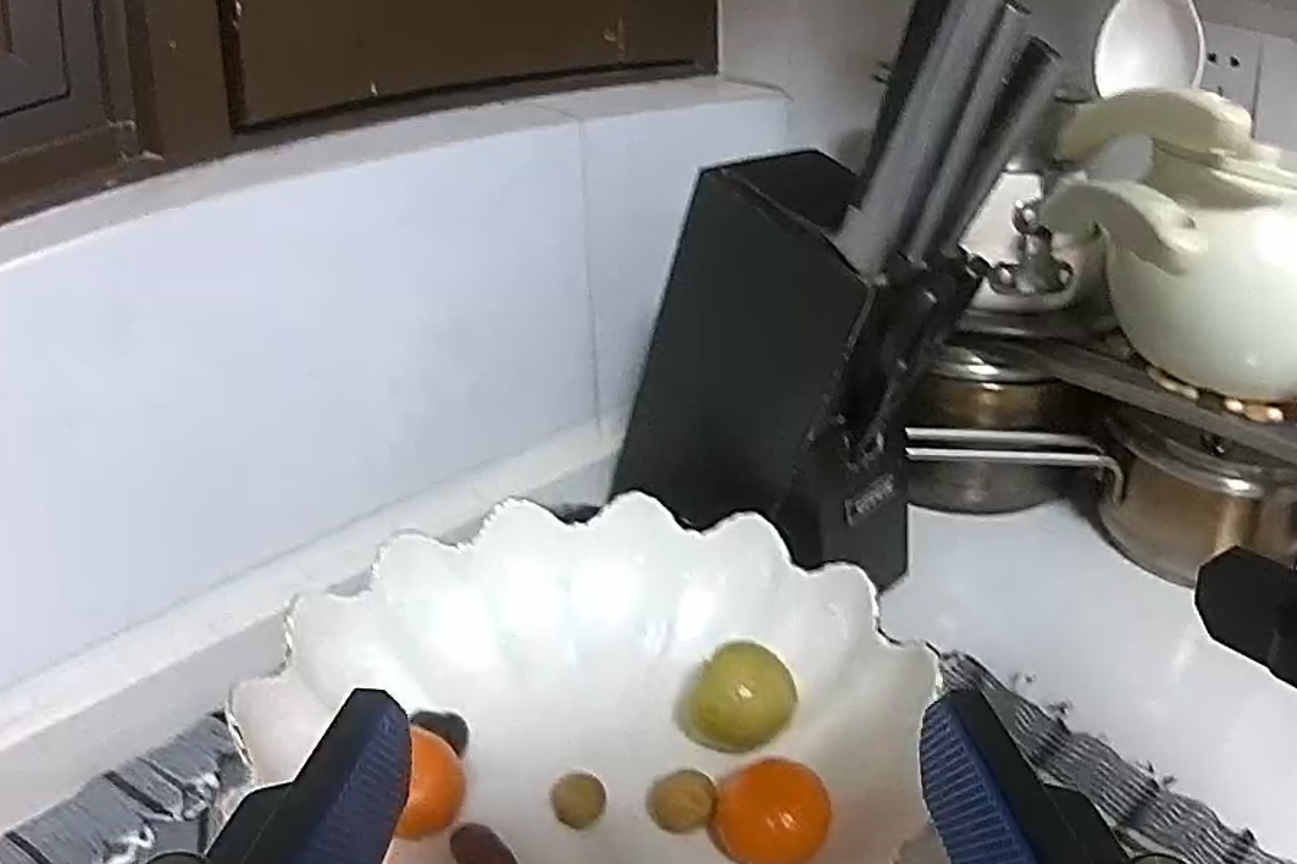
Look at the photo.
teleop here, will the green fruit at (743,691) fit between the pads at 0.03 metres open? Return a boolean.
False

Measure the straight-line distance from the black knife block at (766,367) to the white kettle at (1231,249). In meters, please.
0.244

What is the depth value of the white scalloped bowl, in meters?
0.434

